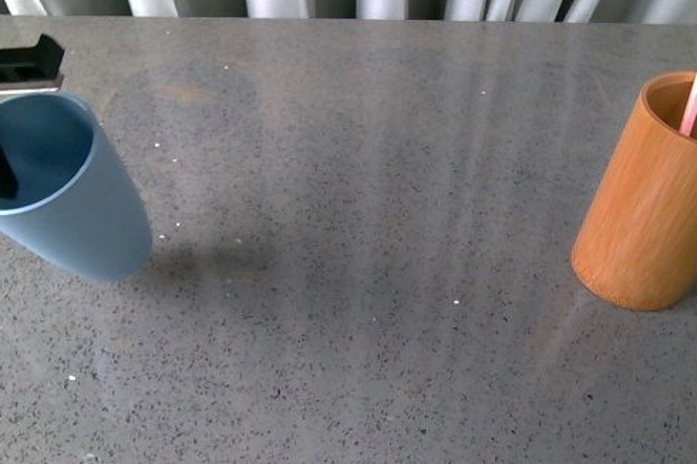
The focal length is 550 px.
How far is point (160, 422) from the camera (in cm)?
32.8
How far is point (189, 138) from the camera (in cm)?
50.0
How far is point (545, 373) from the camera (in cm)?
35.3
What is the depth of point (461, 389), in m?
0.344
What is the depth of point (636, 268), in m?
0.363
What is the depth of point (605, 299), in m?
0.389
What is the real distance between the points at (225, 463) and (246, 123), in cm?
32.9
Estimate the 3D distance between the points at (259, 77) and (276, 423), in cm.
38.7
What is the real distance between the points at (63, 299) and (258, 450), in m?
0.182
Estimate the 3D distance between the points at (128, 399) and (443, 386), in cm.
19.2
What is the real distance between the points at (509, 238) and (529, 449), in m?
0.173
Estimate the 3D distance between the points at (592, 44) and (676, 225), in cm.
39.1
